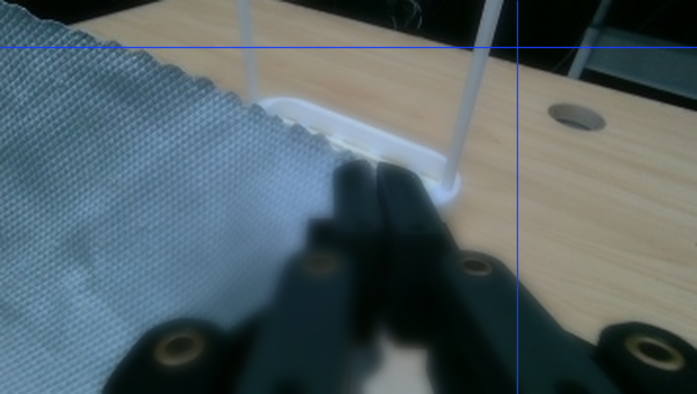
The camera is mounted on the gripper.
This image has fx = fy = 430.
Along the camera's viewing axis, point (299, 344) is 5.4cm out.
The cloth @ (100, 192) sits 15.8cm from the camera.
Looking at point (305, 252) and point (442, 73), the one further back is point (442, 73).
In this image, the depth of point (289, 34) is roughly 51.0cm.
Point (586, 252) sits 25.7cm from the camera.
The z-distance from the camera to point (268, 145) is 14.1cm.
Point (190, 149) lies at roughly 15.1cm from the camera.
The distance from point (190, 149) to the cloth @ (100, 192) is 4.1cm.
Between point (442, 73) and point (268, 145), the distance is 34.9cm.
